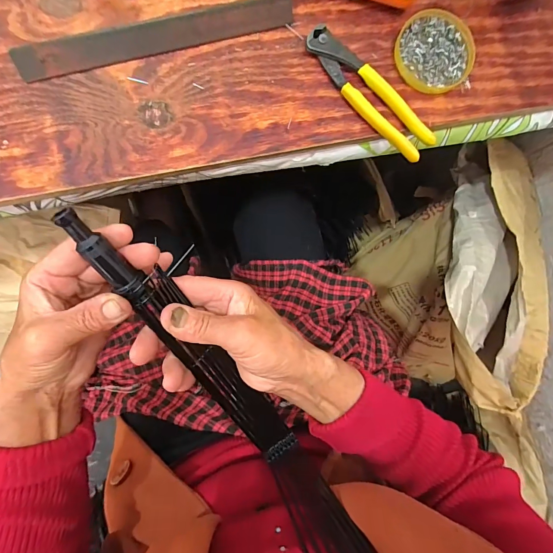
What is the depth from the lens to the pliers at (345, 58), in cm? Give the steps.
Edge pixels: (313, 29), (429, 146)
True size parallel to the image plane ≈ 16.9 cm
Size in pixels = √((429 - 313)² + (146 - 29)²) = 165 px
Focal length ≈ 330 px
Distance = focal length · true size / size in pixels = 330 · 16.9 / 165 = 33.8 cm
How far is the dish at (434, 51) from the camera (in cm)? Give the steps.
Edge pixels: (434, 8), (434, 94)
True size parallel to the image plane ≈ 9.1 cm
Size in pixels = 94 - 8 = 86 px
Distance = focal length · true size / size in pixels = 330 · 9.1 / 86 = 34.9 cm
